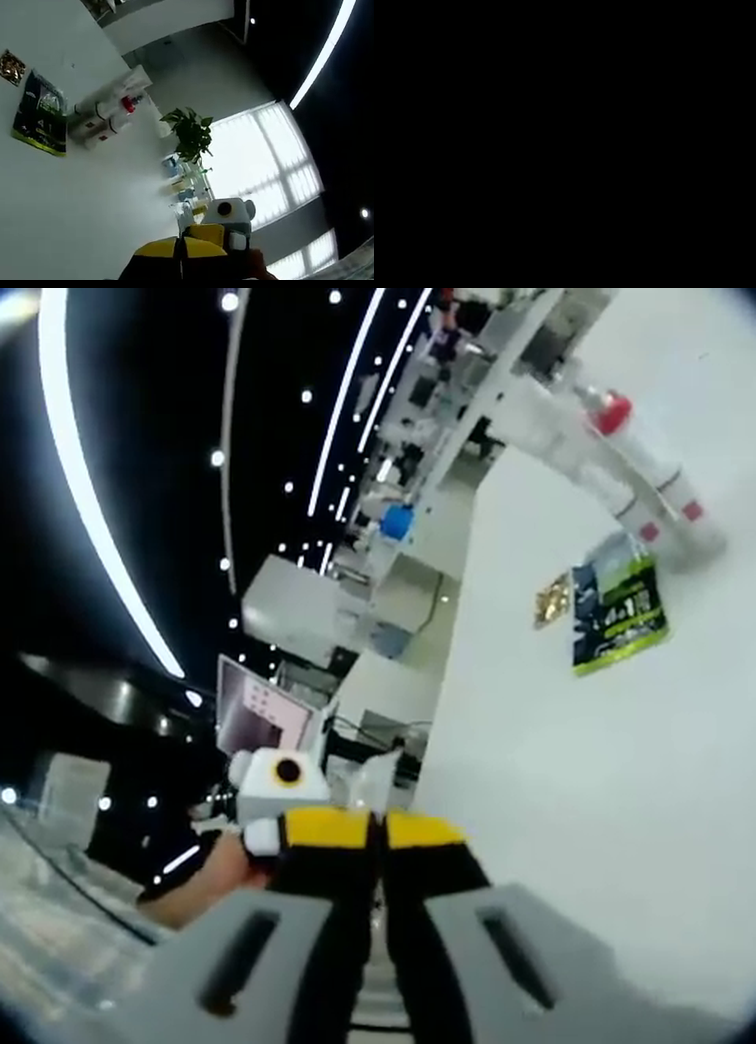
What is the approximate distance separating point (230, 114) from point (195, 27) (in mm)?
2301

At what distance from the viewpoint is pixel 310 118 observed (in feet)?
7.729

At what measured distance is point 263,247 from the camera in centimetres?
201.3

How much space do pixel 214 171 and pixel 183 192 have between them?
1542mm

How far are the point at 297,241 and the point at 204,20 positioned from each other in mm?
3819

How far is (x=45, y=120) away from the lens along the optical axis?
0.225 metres

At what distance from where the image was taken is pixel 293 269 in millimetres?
1790

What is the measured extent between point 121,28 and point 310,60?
9.084 ft

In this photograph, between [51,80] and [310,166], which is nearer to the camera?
[51,80]

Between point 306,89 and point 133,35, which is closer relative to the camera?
point 306,89

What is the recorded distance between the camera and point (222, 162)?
2507mm

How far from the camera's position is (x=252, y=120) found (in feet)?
8.621

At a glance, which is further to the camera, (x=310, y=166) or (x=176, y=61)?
(x=176, y=61)

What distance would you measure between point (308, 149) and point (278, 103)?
904mm

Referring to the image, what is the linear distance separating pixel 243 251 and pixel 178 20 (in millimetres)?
2972

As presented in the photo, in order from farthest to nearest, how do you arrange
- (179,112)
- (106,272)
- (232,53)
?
1. (232,53)
2. (179,112)
3. (106,272)

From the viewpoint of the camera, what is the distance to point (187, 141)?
1099 mm

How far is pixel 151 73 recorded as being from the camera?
3.104m

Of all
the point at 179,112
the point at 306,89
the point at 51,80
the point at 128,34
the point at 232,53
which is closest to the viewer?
the point at 51,80

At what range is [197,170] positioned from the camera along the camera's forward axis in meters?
1.426

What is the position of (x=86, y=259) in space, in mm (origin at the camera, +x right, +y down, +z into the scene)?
(-155, 181, 189)

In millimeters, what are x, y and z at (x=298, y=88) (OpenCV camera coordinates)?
(1481, -720, 1924)

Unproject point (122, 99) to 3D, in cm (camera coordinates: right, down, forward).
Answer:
(-12.5, -8.2, 32.4)
